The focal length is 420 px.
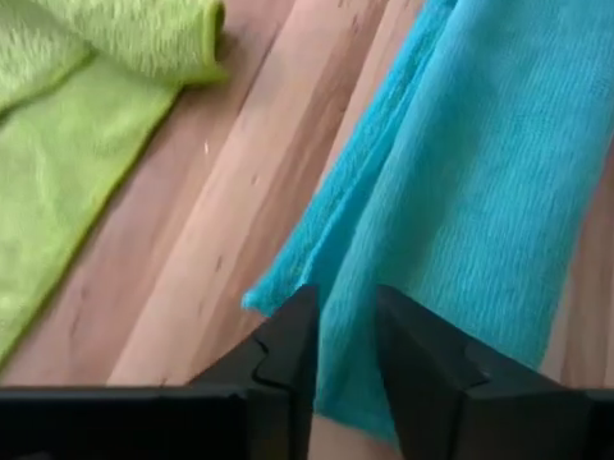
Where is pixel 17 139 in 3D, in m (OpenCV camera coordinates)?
(-0.132, -0.041, 0.190)

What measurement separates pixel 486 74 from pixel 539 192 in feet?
0.145

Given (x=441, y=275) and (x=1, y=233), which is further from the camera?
(x=1, y=233)

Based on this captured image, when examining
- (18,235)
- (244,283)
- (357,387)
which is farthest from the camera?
(18,235)

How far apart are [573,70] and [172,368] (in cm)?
16.1

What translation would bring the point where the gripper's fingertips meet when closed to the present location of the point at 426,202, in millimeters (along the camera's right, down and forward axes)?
(22, -28, 10)

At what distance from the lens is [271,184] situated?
157mm

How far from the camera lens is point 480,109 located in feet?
0.426

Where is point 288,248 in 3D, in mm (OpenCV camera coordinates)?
(-6, 6, 133)

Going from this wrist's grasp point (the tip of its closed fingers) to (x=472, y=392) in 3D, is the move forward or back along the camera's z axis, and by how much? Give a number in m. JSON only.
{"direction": "back", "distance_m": 0.054}

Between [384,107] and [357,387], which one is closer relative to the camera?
[357,387]

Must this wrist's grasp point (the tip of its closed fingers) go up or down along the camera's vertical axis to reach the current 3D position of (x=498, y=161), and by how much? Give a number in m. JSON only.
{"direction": "up", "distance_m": 0.041}

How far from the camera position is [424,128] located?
0.124 meters

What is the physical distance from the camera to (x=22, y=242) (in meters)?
0.166

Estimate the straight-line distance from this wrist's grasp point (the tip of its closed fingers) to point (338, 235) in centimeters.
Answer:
2.4

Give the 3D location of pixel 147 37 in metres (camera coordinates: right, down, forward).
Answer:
(-0.068, -0.082, 0.178)

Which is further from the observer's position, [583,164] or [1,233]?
[1,233]

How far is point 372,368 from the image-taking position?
0.105 metres

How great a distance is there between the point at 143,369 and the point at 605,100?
169 mm

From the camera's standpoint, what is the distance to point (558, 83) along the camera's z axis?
0.129 m

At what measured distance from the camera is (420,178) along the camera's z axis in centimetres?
12.0

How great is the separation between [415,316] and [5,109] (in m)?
0.215

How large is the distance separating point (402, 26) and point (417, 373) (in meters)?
0.158

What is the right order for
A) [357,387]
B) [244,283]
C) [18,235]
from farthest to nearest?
[18,235], [244,283], [357,387]

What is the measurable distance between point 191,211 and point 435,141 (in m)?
0.092

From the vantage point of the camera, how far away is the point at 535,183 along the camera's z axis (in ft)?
0.383

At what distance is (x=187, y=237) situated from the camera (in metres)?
0.154
